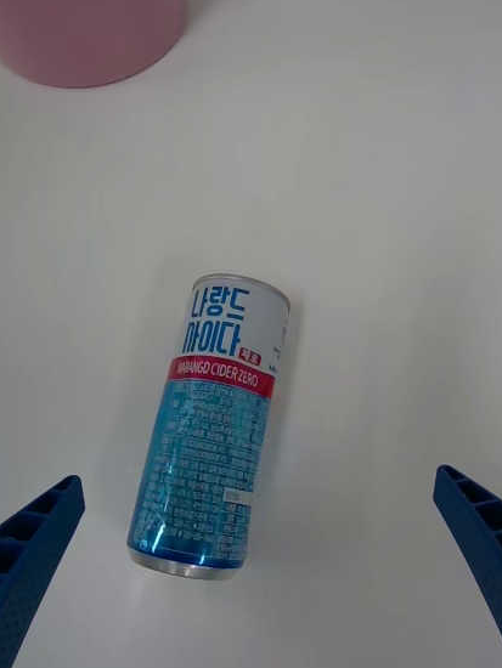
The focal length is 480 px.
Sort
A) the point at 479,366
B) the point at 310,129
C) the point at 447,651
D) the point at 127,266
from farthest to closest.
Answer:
the point at 310,129 → the point at 127,266 → the point at 479,366 → the point at 447,651

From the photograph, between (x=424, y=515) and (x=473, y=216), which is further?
(x=473, y=216)

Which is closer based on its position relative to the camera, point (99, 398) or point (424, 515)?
point (424, 515)

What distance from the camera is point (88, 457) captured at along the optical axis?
25.4 centimetres

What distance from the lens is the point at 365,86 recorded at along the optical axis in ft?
1.098

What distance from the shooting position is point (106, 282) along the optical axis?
0.289 meters

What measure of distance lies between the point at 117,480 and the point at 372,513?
0.438ft

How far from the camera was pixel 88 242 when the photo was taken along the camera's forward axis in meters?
0.298

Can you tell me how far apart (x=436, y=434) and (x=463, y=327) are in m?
0.065

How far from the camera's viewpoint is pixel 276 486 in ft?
0.806

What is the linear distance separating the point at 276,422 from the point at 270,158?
0.567 ft

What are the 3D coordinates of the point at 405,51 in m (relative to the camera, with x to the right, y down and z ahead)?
(0.111, -0.203, 0.345)

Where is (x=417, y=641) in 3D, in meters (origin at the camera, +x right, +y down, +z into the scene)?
(0.079, 0.147, 0.219)

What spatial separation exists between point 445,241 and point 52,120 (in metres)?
0.274

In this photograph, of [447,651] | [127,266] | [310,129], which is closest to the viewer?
[447,651]

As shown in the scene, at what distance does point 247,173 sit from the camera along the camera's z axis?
1.025 ft

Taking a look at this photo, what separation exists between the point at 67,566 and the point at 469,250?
28.6 cm

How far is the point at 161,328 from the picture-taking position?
278 millimetres

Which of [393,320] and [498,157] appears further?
[498,157]

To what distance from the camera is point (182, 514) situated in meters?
0.194

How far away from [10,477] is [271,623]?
0.154 m

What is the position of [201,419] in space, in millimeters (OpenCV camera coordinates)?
(-22, 37, 208)

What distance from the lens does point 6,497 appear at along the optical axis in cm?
24.8
